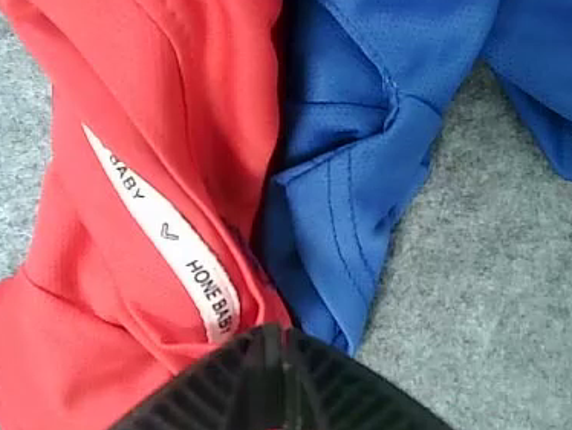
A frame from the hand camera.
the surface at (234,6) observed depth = 14 cm
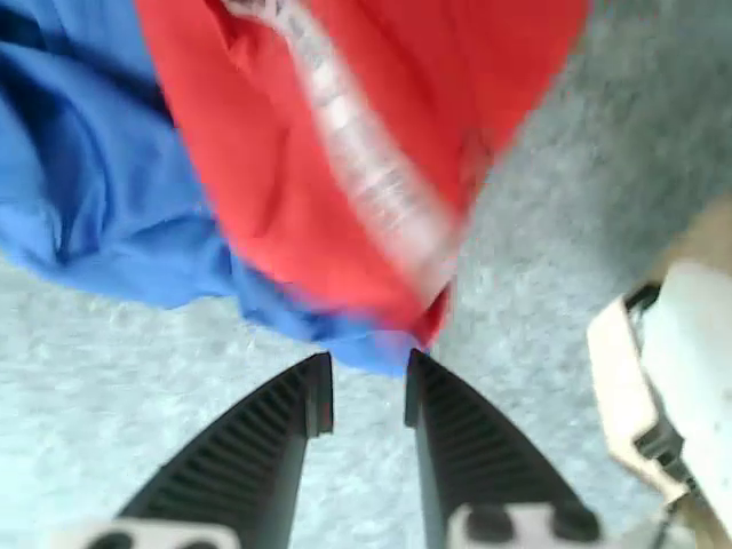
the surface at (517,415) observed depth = 23 cm
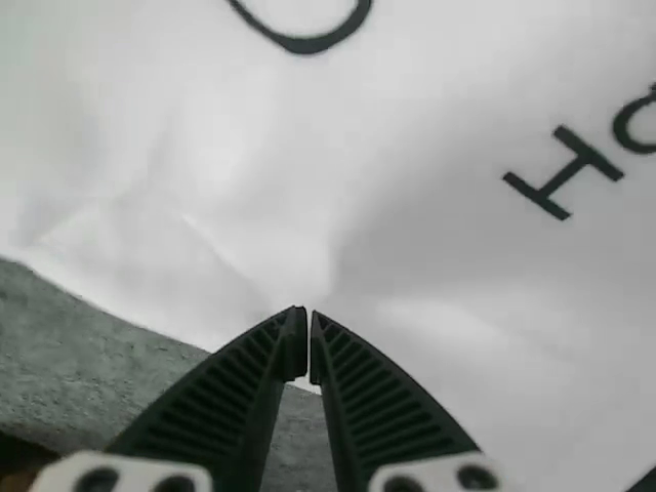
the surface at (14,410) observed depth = 23 cm
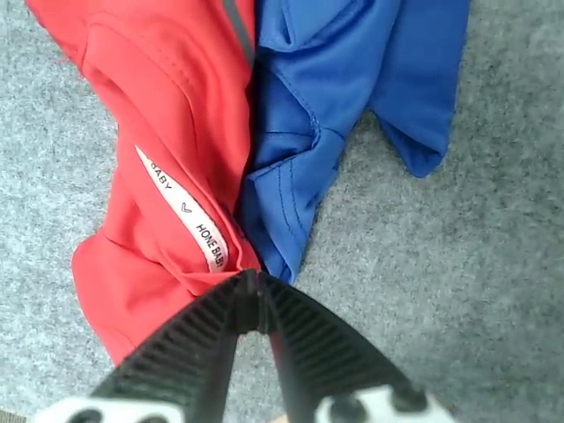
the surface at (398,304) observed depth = 23 cm
